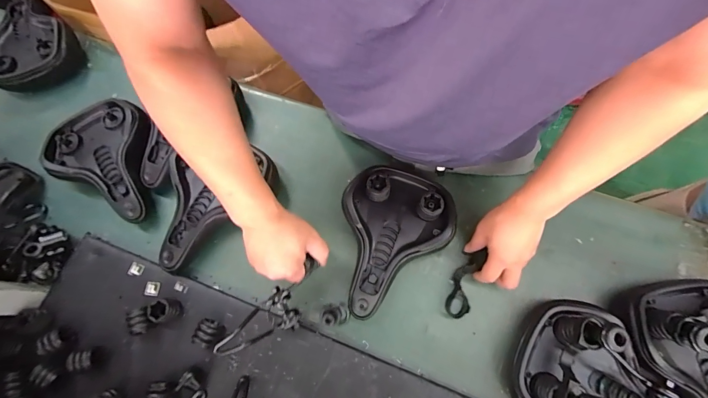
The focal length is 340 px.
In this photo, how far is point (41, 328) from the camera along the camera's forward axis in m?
0.549

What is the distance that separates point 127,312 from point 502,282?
605 mm

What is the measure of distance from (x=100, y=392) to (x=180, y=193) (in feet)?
1.055

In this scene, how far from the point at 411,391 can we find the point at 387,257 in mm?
203

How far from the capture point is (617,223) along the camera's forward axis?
0.587 m

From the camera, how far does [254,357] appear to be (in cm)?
53.9

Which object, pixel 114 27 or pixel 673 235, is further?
pixel 673 235

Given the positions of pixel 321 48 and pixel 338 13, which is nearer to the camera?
pixel 338 13

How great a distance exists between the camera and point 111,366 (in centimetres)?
52.9

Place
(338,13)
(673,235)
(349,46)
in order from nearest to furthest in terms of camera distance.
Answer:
(338,13) → (349,46) → (673,235)

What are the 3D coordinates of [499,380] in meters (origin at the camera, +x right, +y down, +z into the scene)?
(0.225, 0.280, 0.525)

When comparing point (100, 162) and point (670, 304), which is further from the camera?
point (100, 162)

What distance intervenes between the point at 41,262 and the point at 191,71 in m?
0.516

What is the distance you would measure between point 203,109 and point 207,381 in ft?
1.373

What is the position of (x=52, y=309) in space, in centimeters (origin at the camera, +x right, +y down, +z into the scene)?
(-49.9, 18.3, 56.2)

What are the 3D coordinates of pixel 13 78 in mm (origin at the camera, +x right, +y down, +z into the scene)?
(-699, -247, 698)

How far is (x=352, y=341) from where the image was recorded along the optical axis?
1.813 ft

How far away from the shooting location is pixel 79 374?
0.514 m

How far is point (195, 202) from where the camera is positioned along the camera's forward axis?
59.2 cm

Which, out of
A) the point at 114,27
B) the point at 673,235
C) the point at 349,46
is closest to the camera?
the point at 349,46

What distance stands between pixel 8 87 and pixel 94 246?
0.396 meters

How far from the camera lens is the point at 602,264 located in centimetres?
56.8

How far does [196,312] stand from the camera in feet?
1.849
